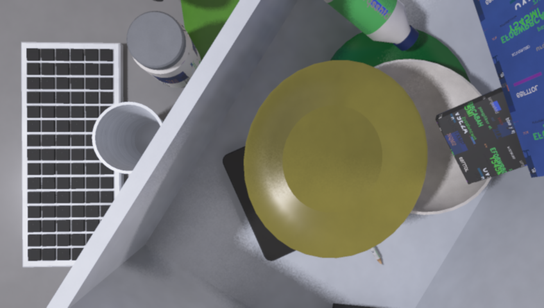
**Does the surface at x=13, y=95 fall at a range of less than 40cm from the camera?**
No

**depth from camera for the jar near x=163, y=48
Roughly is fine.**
The jar near x=163, y=48 appears at a camera distance of 40cm.

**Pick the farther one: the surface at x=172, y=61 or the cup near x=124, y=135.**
Depth comparison of the surface at x=172, y=61 and the cup near x=124, y=135: the farther is the cup near x=124, y=135.

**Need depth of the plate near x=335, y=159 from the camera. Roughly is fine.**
The plate near x=335, y=159 has a depth from the camera of 38cm.

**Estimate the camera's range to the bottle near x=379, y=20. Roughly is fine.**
The bottle near x=379, y=20 appears at a camera distance of 44cm.

